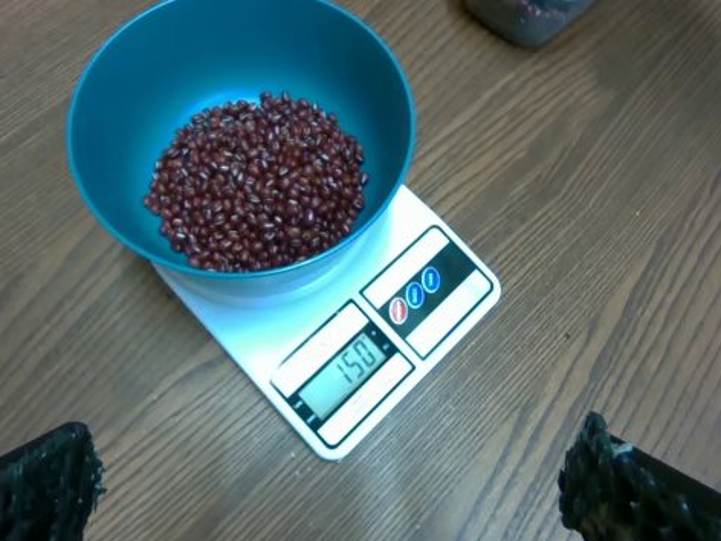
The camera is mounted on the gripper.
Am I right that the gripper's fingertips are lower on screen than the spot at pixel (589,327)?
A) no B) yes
B
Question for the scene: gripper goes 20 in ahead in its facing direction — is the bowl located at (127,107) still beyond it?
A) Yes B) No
B
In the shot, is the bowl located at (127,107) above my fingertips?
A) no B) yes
B
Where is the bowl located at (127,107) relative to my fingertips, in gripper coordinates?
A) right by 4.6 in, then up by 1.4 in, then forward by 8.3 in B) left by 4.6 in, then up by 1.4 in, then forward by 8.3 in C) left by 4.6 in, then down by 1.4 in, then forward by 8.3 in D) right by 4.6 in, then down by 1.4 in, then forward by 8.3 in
B
